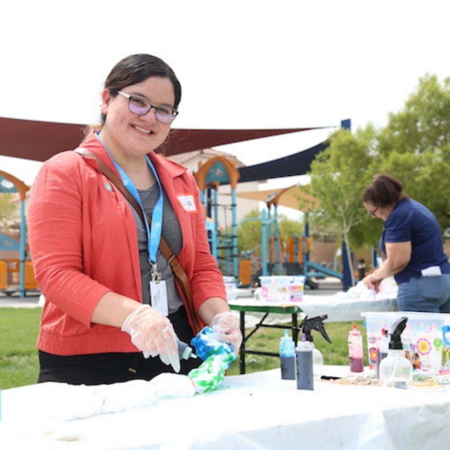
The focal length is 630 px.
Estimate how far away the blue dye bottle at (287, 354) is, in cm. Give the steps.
Opposite edges: (286, 329), (288, 380)
Physical size ≈ 15.6 cm
Size in the image = sqrt((288 - 286)^2 + (380 - 329)^2) = 51 px
Depth = focal length * physical size / size in the image = 630 * 15.6 / 51 = 192.7 cm
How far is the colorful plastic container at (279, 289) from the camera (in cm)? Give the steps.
Opposite edges: (259, 289), (303, 289)
Physical size ≈ 33.6 cm
Size in the image = 303 - 259 = 44 px
Depth = focal length * physical size / size in the image = 630 * 33.6 / 44 = 481.1 cm
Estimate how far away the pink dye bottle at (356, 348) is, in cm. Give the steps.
Opposite edges: (354, 324), (356, 372)
Physical size ≈ 18.3 cm
Size in the image = sqrt((356 - 354)^2 + (372 - 324)^2) = 48 px
Depth = focal length * physical size / size in the image = 630 * 18.3 / 48 = 240.2 cm
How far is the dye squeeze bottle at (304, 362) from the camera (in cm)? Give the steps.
Opposite edges: (304, 340), (305, 390)
Physical size ≈ 14.2 cm
Size in the image = sqrt((305 - 304)^2 + (390 - 340)^2) = 50 px
Depth = focal length * physical size / size in the image = 630 * 14.2 / 50 = 178.9 cm
